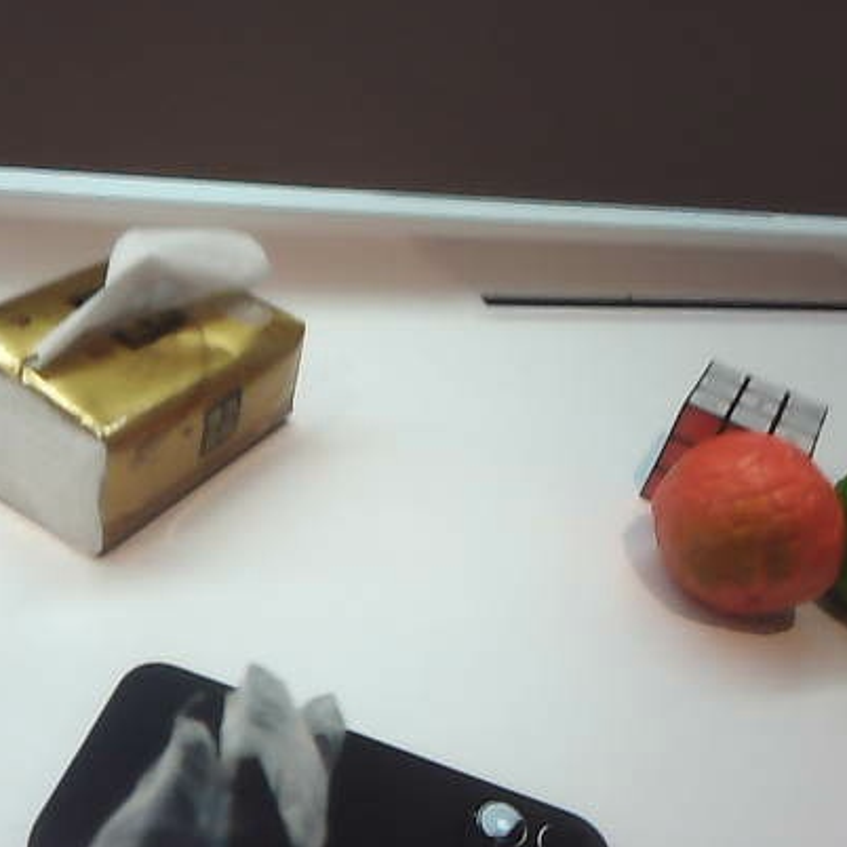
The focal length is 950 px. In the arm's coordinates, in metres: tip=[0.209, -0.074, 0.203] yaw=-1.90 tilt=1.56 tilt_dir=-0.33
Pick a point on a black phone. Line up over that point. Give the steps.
Black phone: pixel (401, 829)
Where the gripper would land: below the picture
Offset right in the picture ≈ 0.059 m
Offset up in the picture ≈ 0.121 m
Picture right, in the arm's axes = (cos(yaw), sin(yaw)) = (cos(-1.90), sin(-1.90)) = (-0.323, -0.946)
Picture up, in the arm's axes = (-sin(yaw), cos(yaw)) = (0.946, -0.323)
Move = offset right × picture right + offset up × picture up = 0.059 × (-0.323, -0.946) + 0.121 × (0.946, -0.323) = (0.095, -0.095) m
New position = tip + move = (0.209, -0.074) + (0.095, -0.095) = (0.304, -0.169) m
Distance to move = √(0.095² + (-0.095)²) = 0.134 m
Already lined up (within 0.02 m)? 0.134 ≥ 0.02, so no
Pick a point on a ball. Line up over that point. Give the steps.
Ball: pixel (751, 523)
Where the gripper would land: below the picture
Offset right in the picture ≈ 0.196 m
Offset up in the picture ≈ 0.237 m
Picture right, in the arm's axes = (cos(yaw), sin(yaw)) = (cos(-1.90), sin(-1.90)) = (-0.323, -0.946)
Picture up, in the arm's axes = (-sin(yaw), cos(yaw)) = (0.946, -0.323)
Move = offset right × picture right + offset up × picture up = 0.196 × (-0.323, -0.946) + 0.237 × (0.946, -0.323) = (0.161, -0.262) m
New position = tip + move = (0.209, -0.074) + (0.161, -0.262) = (0.370, -0.336) m
Distance to move = √(0.161² + (-0.262)²) = 0.308 m
Already lined up (within 0.02 m)? 0.308 ≥ 0.02, so no
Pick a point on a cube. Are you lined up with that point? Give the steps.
Cube: pixel (736, 420)
Where the gripper would land: below the picture
Offset right in the picture ≈ 0.216 m
Offset up in the picture ≈ 0.309 m
Picture right, in the arm's axes = (cos(yaw), sin(yaw)) = (cos(-1.90), sin(-1.90)) = (-0.323, -0.946)
Picture up, in the arm's axes = (-sin(yaw), cos(yaw)) = (0.946, -0.323)
Move = offset right × picture right + offset up × picture up = 0.216 × (-0.323, -0.946) + 0.309 × (0.946, -0.323) = (0.223, -0.304) m
New position = tip + move = (0.209, -0.074) + (0.223, -0.304) = (0.432, -0.378) m
Distance to move = √(0.223² + (-0.304)²) = 0.377 m
Lined up (within 0.02 m)? 0.377 ≥ 0.02, so no
